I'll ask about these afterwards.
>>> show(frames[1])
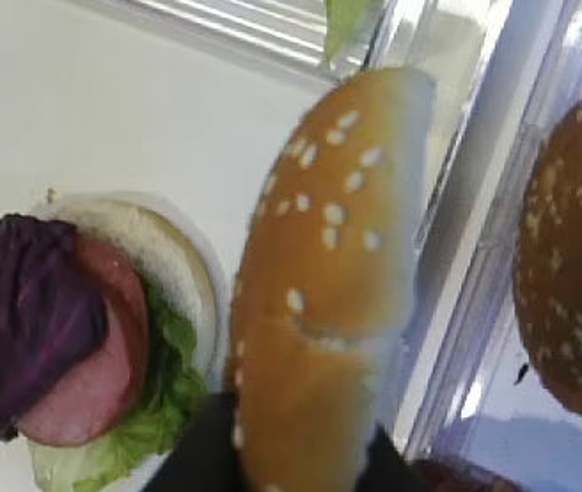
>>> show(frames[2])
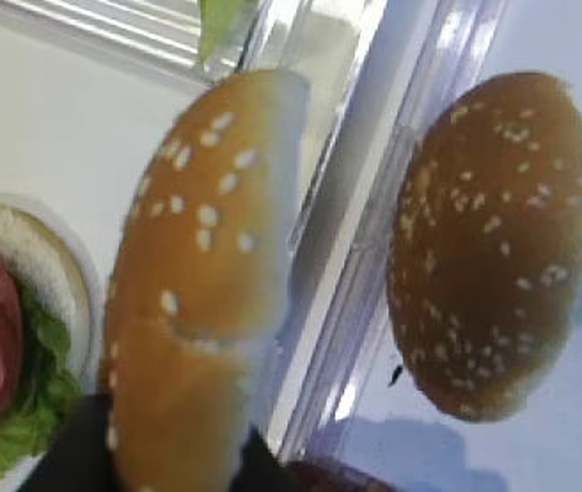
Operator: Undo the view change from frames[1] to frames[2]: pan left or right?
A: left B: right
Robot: A: left
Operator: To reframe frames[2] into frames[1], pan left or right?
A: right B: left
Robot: B: left
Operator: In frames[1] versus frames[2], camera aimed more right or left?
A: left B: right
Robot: A: left
